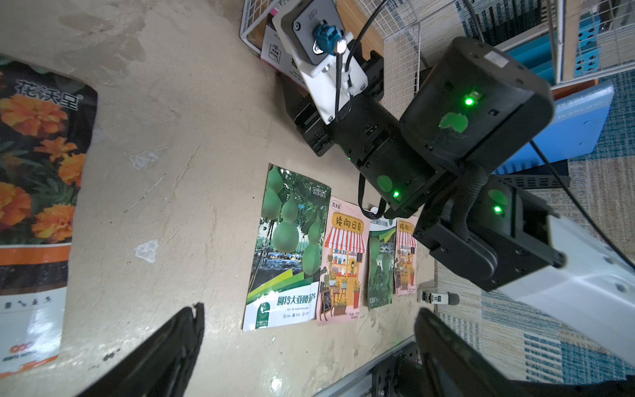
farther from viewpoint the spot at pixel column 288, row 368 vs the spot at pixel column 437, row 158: spot at pixel column 288, row 368
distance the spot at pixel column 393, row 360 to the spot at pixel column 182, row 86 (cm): 54.7
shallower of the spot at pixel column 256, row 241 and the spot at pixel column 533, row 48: spot at pixel column 256, row 241
